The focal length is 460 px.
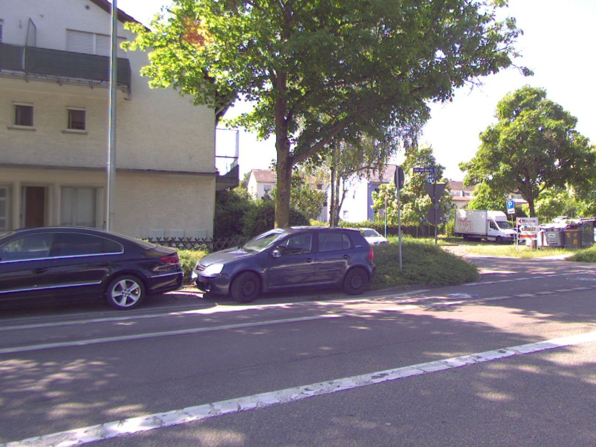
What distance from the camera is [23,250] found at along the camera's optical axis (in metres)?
9.41

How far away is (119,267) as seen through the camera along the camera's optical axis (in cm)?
870

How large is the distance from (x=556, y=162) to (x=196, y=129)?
22.6m

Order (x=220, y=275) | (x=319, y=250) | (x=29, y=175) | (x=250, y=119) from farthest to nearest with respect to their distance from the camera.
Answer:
1. (x=29, y=175)
2. (x=250, y=119)
3. (x=319, y=250)
4. (x=220, y=275)

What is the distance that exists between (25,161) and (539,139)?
24203 millimetres

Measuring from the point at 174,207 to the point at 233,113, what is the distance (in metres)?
4.84

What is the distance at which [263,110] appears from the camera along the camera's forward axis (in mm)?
14270

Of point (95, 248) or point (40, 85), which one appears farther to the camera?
point (40, 85)

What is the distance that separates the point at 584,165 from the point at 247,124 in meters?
22.1

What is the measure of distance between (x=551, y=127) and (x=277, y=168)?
18718 mm

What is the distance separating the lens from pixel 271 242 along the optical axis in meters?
9.75

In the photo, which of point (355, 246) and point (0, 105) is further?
point (0, 105)

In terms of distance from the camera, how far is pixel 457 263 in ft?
42.9

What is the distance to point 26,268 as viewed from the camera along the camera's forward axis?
8.06 meters

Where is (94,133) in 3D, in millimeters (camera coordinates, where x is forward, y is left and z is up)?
(17630, 7376, 3158)

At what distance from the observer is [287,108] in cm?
1354

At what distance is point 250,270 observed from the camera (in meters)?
9.52

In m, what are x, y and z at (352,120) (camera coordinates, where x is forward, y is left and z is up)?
(13.78, -1.68, 2.99)

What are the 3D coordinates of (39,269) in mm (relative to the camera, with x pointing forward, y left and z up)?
(8170, 4266, -728)

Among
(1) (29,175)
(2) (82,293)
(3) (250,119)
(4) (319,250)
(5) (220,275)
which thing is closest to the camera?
(2) (82,293)

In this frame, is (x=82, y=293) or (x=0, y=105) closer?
(x=82, y=293)

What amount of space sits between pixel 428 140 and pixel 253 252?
40.3 meters

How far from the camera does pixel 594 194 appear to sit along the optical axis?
56022 millimetres
